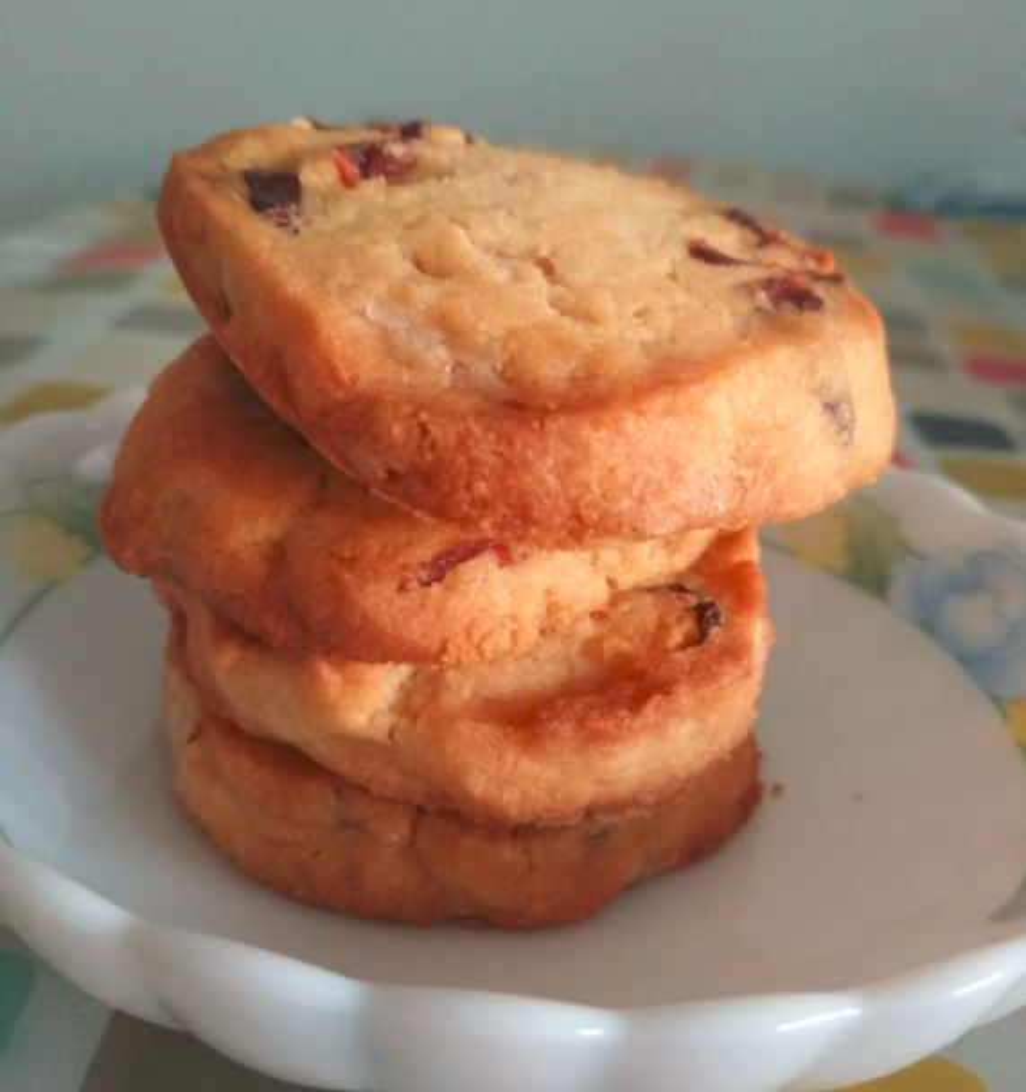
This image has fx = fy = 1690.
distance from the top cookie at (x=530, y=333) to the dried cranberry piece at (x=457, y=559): 0.7 inches
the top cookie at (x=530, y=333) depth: 4.9 inches
